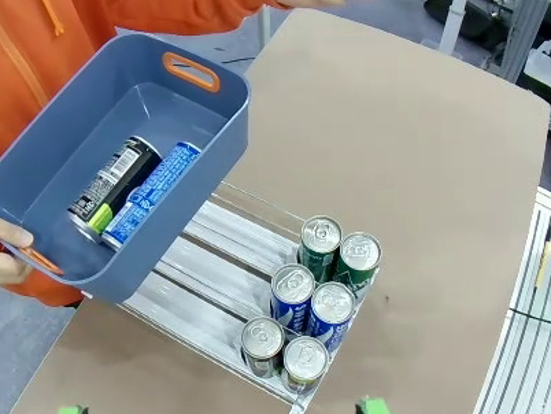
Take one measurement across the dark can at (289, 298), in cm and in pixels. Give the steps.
Physical span ≈ 4.5 cm
Edges: (272, 298), (310, 298)
Span in the image = 310 − 272 = 38 px
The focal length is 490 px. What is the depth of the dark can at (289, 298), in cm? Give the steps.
Depth = focal length × physical span ÷ span in the image = 490 × 4.5 ÷ 38 = 58.0 cm
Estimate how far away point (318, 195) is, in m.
0.786
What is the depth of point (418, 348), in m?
0.667
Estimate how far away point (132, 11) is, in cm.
61.8
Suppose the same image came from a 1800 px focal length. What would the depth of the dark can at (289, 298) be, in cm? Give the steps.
Depth = focal length × physical span ÷ span in the image = 1800 × 4.5 ÷ 38 = 213.2 cm
